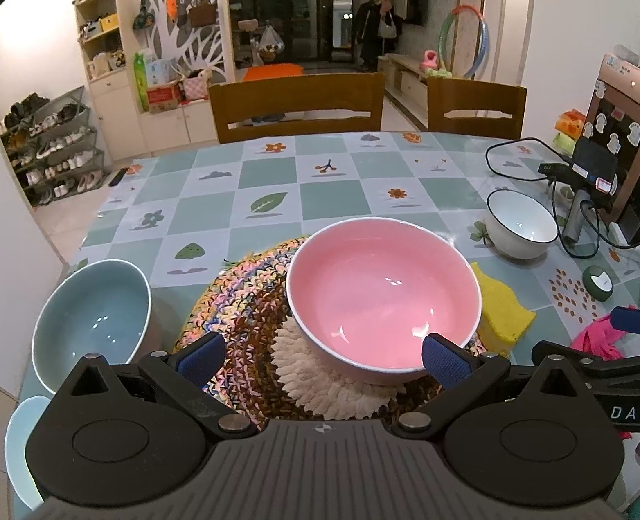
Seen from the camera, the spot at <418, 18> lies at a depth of 287 centimeters.
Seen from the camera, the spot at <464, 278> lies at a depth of 24 centimeters.
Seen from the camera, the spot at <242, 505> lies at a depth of 4 centimeters.
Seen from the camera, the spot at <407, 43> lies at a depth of 335 centimeters.
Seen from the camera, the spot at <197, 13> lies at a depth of 162 centimeters.
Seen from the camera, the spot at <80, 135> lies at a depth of 173 centimeters.
